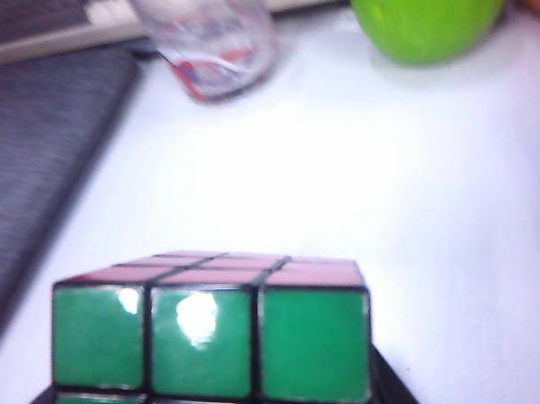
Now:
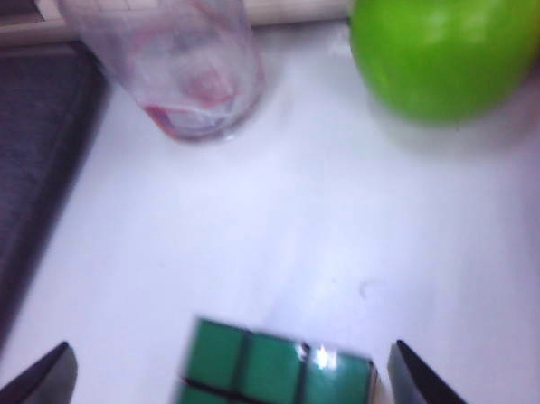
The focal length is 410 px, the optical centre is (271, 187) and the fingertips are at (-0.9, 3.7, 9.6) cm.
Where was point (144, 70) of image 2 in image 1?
[177, 42]
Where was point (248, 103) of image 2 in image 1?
[265, 65]
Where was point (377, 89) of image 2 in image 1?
[375, 34]
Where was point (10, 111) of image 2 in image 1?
[60, 90]
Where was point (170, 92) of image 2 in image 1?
[198, 50]
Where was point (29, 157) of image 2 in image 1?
[74, 121]
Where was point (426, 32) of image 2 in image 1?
out of view
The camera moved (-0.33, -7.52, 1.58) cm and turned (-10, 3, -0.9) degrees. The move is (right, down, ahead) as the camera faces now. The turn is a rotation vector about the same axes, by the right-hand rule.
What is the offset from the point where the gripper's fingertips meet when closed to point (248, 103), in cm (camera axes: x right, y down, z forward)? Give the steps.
Same point in image 1: (265, 65)
Lens distortion: small
With the camera's turn undone = (265, 65) rotated by (10, -3, 0.9) degrees = (245, -19)
Parallax in y = -19 - 103 = -122 px
Pixels from centre = -19 - 187 = -206 px
Depth = (focal length * move down - pixels from centre * move ahead) / parallax = (410 * (-7.52) - (-206) * 1.58) / (-122) = (-3083.2 - (-325.48)) / (-122) = -2757.72 / (-122) = 22.6 cm
Right of the camera = (x - centre x) * depth / focal length = (248 - 271) * 22.6 / 410 = -1.3 cm
Down from the camera = (y - centre y) * depth / focal length = (103 - 187) * 22.6 / 410 = -4.6 cm
From the fingertips = (right, down, depth) - fingertips = (-1.3, -4.6, 22.6) - (-0.9, 3.7, 9.6) = (-0.4, -8.3, 13.0) cm
Between the fingers? no
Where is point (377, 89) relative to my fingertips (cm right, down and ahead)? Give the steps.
Same point in image 1: (375, 34)
Lens distortion: small
With the camera's turn undone = (375, 34) rotated by (10, -3, 0.9) degrees = (363, -50)
Parallax in y = -50 - 89 = -139 px
Pixels from centre = -50 - 187 = -237 px
Depth = (focal length * move down - pixels from centre * move ahead) / parallax = (410 * (-7.52) - (-237) * 1.58) / (-139) = (-3083.2 - (-374.46)) / (-139) = -2708.74 / (-139) = 19.5 cm
Right of the camera = (x - centre x) * depth / focal length = (377 - 271) * 19.5 / 410 = 5.0 cm
Down from the camera = (y - centre y) * depth / focal length = (89 - 187) * 19.5 / 410 = -4.7 cm
From the fingertips = (right, down, depth) - fingertips = (5.0, -4.7, 19.5) - (-0.9, 3.7, 9.6) = (5.9, -8.4, 9.9) cm
Between the fingers? no
